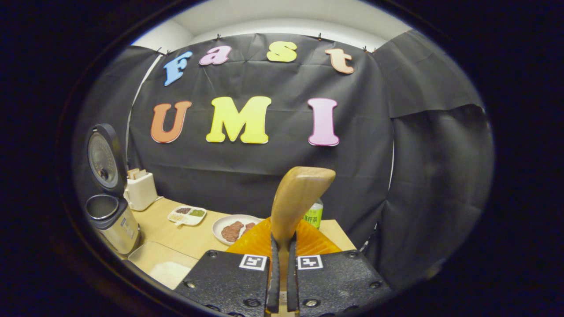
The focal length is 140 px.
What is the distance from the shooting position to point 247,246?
0.08 meters

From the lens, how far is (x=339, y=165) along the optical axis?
2.300ft

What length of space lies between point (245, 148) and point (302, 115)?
0.36 metres

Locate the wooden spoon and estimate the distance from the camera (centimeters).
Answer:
(296, 200), 8.3 centimeters

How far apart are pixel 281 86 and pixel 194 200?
0.91 metres

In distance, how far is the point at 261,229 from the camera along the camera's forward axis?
111 mm

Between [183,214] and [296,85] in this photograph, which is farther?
[296,85]

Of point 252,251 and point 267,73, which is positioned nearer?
point 252,251

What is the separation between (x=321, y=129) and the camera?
70.3 cm

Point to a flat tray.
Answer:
(161, 264)

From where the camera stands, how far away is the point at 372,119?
67.9 cm

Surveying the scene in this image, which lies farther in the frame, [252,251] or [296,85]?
[296,85]

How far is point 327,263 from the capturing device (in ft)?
0.18

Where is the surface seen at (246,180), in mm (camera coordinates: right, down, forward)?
(-188, 113, 718)

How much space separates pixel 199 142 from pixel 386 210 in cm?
119.1

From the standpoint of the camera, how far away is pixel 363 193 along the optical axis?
2.259 feet

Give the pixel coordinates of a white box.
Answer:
[141,190]

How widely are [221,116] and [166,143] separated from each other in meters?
0.38

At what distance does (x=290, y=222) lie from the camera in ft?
0.29

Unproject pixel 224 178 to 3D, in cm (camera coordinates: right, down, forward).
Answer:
(-31.7, 10.5, 70.8)
